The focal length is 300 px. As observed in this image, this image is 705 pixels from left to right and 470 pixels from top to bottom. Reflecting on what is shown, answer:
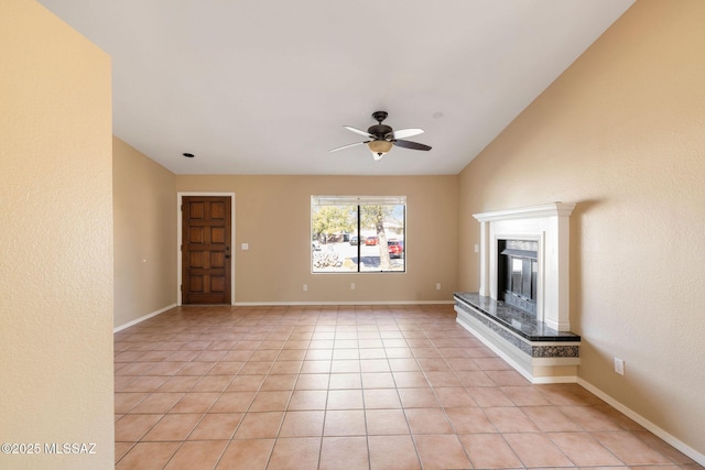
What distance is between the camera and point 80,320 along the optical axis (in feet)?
3.44

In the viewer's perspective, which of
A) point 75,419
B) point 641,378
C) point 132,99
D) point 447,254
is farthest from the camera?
point 447,254

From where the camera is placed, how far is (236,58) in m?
2.62

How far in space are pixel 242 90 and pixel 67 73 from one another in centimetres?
226

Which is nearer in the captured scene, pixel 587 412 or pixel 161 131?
pixel 587 412

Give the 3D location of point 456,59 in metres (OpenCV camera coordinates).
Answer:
(0.93, -1.56, 2.64)

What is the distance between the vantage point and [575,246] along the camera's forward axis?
2.71 m

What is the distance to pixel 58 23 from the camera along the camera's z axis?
98 centimetres

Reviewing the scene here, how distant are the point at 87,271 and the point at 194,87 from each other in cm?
260

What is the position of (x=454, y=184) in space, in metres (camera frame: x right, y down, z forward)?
(1.92, -0.96, 5.58)

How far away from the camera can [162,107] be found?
333 centimetres

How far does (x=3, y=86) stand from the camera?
820mm

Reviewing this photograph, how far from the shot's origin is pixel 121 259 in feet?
13.7

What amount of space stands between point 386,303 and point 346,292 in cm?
77

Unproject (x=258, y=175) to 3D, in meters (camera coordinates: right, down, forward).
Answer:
(-1.75, -1.11, 5.50)

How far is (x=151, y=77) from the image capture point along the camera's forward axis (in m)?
2.84

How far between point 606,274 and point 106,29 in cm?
443

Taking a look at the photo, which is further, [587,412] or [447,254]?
[447,254]

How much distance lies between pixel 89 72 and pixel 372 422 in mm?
2460

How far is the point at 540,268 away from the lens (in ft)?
9.88

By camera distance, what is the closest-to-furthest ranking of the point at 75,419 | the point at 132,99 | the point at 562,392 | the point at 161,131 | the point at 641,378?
the point at 75,419
the point at 641,378
the point at 562,392
the point at 132,99
the point at 161,131

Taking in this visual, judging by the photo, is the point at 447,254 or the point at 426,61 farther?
the point at 447,254

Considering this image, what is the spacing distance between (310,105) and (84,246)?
2.73 metres
